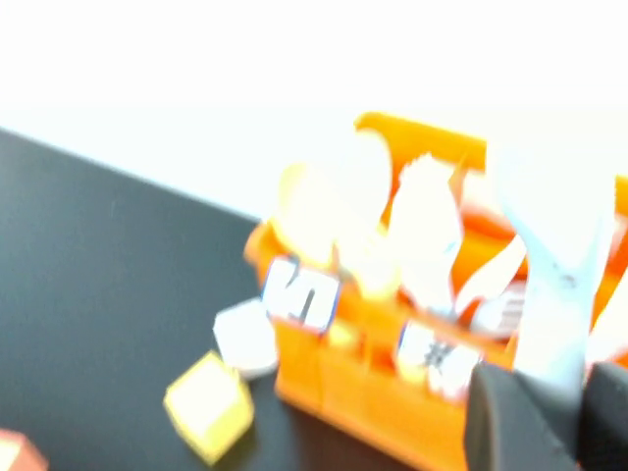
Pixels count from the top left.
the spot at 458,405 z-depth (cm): 29.5
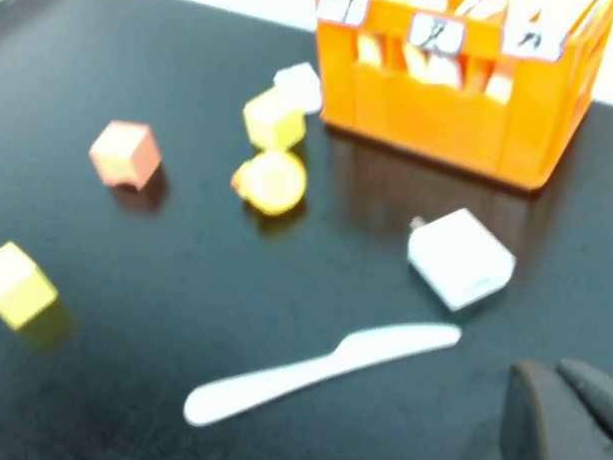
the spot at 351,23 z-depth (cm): 44.7
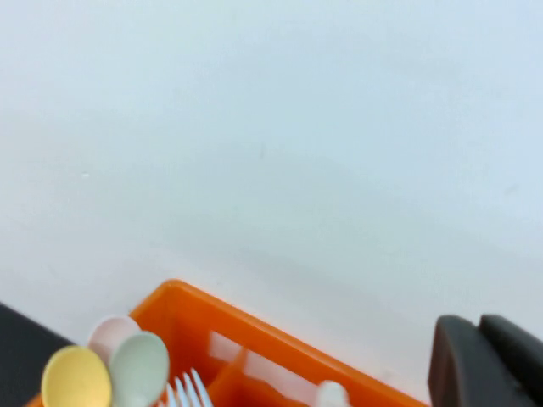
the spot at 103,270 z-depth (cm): 42.6
